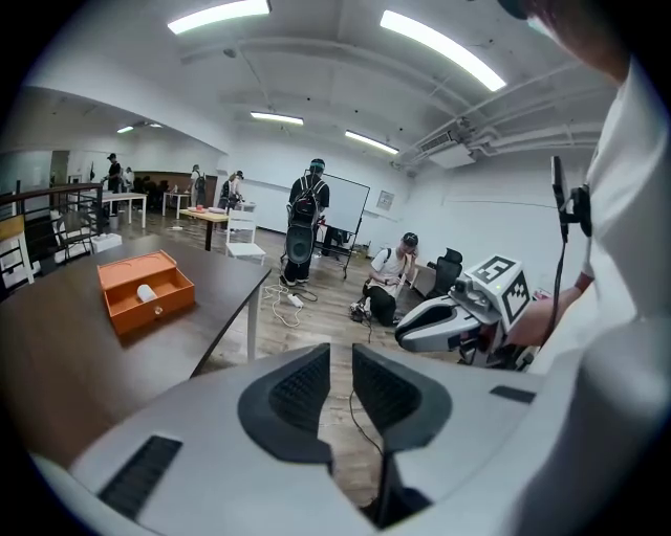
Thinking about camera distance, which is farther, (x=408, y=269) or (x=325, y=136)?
(x=325, y=136)

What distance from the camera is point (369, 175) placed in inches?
172.69

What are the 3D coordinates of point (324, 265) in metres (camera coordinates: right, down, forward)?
(-0.299, -0.081, 3.451)

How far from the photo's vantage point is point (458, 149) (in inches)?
79.37

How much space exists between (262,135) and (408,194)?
488.7 cm

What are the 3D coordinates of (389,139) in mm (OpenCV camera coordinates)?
(1310, -3316, 3284)

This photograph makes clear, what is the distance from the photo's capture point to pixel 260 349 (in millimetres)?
1130

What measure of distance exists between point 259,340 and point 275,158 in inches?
191.99

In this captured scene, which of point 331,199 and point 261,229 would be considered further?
point 261,229

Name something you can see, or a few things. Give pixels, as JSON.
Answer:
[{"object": "box", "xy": [156, 312]}]

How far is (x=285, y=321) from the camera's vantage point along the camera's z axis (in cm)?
152.1

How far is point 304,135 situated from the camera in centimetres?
379.7

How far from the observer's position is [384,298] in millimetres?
1929

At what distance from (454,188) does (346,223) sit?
8.508 feet

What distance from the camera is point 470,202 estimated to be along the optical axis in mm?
2430

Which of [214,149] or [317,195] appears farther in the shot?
[214,149]

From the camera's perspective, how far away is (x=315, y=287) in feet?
7.89

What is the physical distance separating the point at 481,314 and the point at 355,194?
3078 mm
